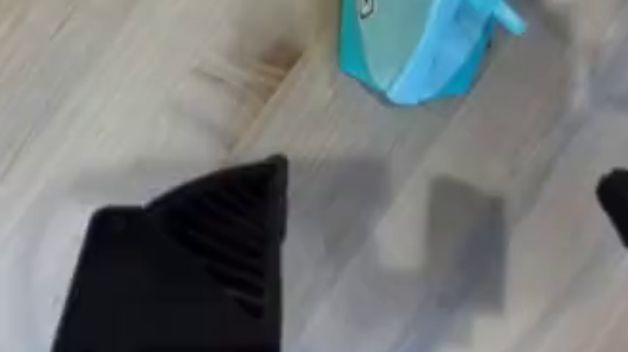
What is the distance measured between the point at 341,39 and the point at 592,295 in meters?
0.204

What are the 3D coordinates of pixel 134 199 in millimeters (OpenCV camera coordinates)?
(-100, 13, 386)

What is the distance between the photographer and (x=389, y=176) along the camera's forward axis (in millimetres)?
400

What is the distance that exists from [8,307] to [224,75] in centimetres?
17.2

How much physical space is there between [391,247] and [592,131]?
0.138m

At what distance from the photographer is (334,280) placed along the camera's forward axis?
0.393 m

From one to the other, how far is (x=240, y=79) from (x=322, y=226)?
3.78 inches

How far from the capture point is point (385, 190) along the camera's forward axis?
1.310 ft

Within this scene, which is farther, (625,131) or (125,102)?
(625,131)

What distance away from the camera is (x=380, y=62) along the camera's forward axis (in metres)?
0.363

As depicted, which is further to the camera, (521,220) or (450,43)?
(521,220)

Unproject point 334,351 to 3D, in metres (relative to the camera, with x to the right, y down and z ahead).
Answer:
(0.011, 0.096, 0.391)

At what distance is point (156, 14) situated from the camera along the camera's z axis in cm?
39.3

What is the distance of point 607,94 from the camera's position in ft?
1.367

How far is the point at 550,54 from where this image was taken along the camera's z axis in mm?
415

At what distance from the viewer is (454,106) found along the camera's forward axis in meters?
0.407

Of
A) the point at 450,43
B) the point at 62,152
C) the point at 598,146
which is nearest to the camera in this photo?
the point at 450,43

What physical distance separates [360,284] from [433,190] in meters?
0.067

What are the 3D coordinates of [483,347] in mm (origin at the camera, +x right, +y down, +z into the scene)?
(94, 95, 399)

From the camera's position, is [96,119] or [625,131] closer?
[96,119]

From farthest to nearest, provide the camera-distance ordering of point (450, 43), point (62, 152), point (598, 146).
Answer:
1. point (598, 146)
2. point (62, 152)
3. point (450, 43)

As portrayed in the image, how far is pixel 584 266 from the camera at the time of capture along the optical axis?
0.408 meters

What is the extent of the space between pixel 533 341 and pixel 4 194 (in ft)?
1.000
